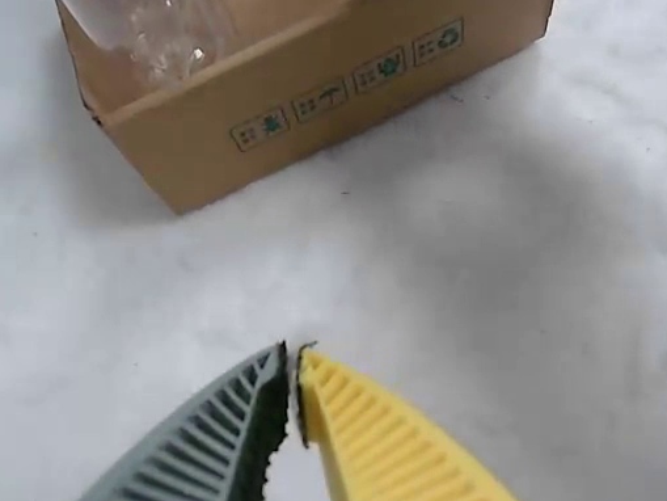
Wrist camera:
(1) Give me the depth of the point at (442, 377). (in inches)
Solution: 6.9
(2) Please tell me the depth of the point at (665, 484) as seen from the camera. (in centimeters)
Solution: 15.5
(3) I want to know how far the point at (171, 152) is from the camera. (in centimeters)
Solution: 19.6
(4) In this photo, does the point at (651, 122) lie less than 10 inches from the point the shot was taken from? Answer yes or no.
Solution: yes
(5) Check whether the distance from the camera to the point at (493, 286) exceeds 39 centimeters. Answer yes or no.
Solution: no
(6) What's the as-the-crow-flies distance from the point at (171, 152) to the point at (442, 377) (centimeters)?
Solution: 11.3
